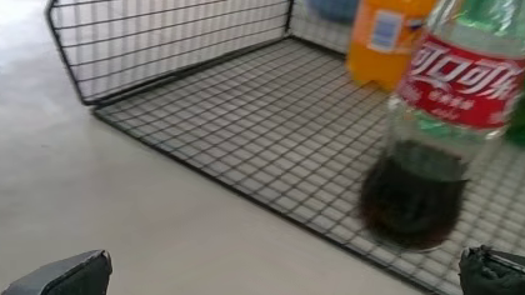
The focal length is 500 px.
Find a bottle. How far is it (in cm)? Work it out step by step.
Pixel: (459, 88)
Edge pixels: (414, 52), (514, 99)
Span in the image = sqrt((514 - 414)^2 + (99 - 52)^2) = 110 px
True span: about 4.7 cm
Distance = focal length * true span / span in the image = 500 * 4.7 / 110 = 21.4 cm
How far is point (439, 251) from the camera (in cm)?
26.8
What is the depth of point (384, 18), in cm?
38.4
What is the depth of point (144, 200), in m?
0.273
